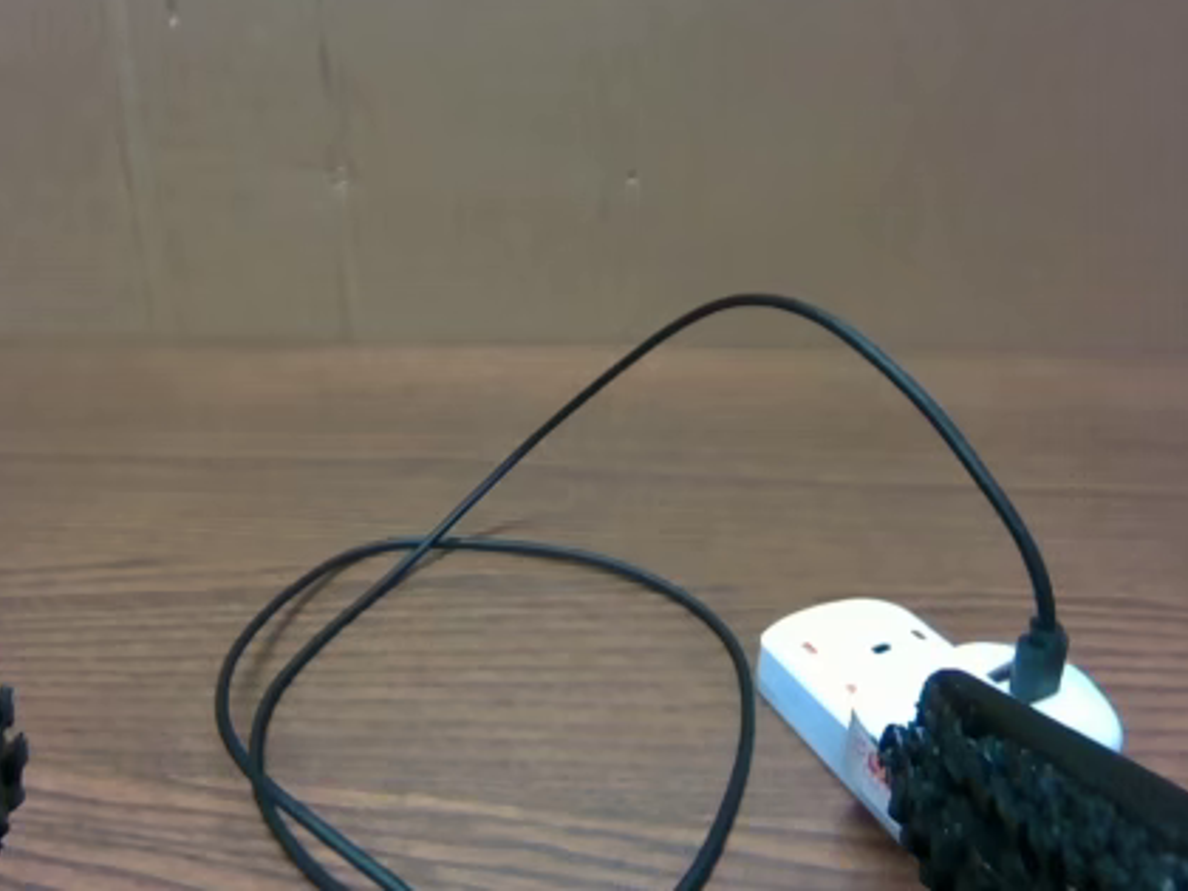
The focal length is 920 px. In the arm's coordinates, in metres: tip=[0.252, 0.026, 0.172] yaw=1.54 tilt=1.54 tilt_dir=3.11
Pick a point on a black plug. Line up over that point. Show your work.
Black plug: at (1039, 654)
Spot straight below the gripper: below the picture
Gap right in the picture ~ 0.151 m
Gap up in the picture ~ 0.123 m
Picture right, in the arm's axes = (cos(yaw), sin(yaw)) = (cos(1.54), sin(1.54)) = (0.031, 1.000)
Picture up, in the arm's axes = (-sin(yaw), cos(yaw)) = (-1.000, 0.031)
Move = gap right * picture right + gap up * picture up = 0.151 * (0.031, 1.000) + 0.123 * (-1.000, 0.031) = (-0.118, 0.155) m
New position = tip + move = (0.252, 0.026) + (-0.118, 0.155) = (0.134, 0.181) m
Length of the move = sqrt((-0.118)**2 + 0.155**2) = 0.195 m
Lined up already (within 0.02 m)? 0.195 >= 0.02, so no
